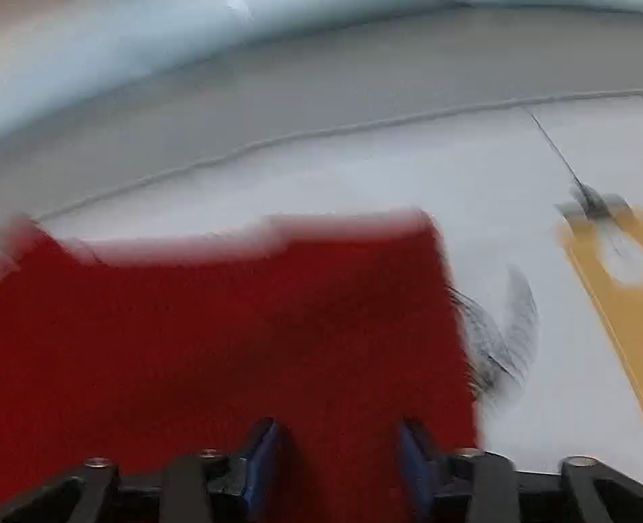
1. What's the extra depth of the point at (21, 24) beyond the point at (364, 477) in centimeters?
Along the optical axis, the point at (21, 24) is offset behind the point at (364, 477) by 26.2cm.
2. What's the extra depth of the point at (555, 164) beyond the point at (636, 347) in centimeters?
Along the optical axis, the point at (555, 164) is offset behind the point at (636, 347) by 6.5cm.
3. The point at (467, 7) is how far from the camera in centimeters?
The point at (467, 7) has a depth from the camera of 35.6cm.
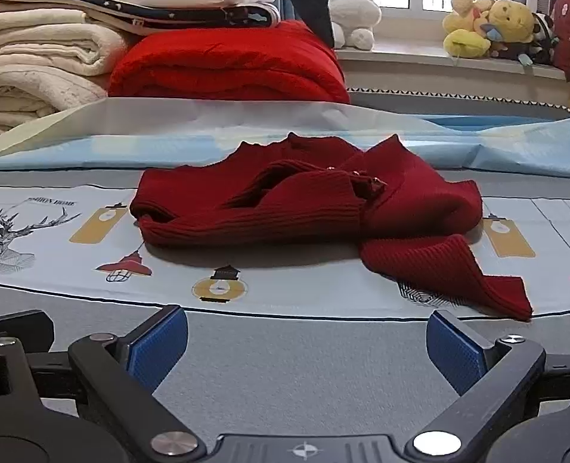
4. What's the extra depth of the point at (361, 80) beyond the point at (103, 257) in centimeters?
Along the optical axis, the point at (361, 80) is offset behind the point at (103, 257) by 83.5cm.
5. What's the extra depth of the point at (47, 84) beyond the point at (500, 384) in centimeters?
Along the optical axis, the point at (47, 84) is offset behind the point at (500, 384) by 91.2cm.
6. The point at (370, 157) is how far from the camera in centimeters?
The point at (370, 157) has a depth from the camera of 71.5cm.
